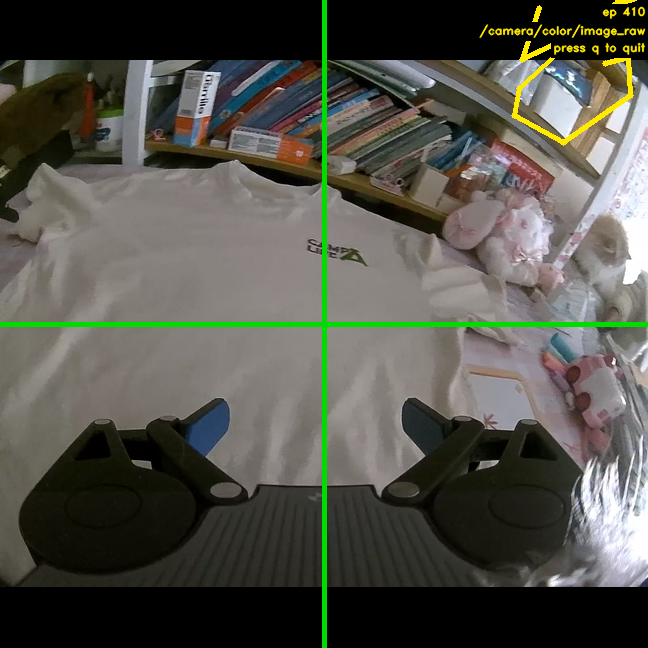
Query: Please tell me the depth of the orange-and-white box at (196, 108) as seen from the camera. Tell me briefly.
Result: 14.1 in or so.
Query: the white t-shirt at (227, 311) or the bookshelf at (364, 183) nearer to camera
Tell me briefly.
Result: The white t-shirt.
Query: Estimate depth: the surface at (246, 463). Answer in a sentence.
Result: That's 7.0 in.
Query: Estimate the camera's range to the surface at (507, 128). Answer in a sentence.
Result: It's 15.9 in away.
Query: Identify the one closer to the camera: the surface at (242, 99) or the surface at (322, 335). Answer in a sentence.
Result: I'd say the surface at (322, 335).
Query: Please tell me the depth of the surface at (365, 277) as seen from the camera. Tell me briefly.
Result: About 13.6 in.
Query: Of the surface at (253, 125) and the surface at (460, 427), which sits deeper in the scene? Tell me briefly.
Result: The surface at (253, 125).
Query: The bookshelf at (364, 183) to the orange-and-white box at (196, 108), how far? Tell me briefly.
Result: Close to 12.5 in.
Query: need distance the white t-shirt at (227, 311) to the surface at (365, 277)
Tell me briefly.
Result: Looks like 6.6 in.
